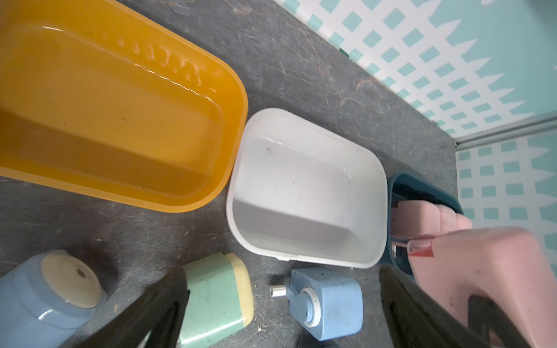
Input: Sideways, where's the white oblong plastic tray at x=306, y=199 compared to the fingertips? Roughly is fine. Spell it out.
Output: Right by four centimetres.
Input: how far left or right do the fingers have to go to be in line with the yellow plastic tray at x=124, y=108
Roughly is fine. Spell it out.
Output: Left by eighteen centimetres.
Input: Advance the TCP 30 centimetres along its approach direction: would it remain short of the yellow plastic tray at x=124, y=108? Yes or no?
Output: No.
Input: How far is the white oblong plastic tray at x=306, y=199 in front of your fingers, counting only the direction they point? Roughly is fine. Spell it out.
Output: Twenty centimetres.
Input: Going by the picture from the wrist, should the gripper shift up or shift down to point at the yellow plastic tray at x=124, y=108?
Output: Up.
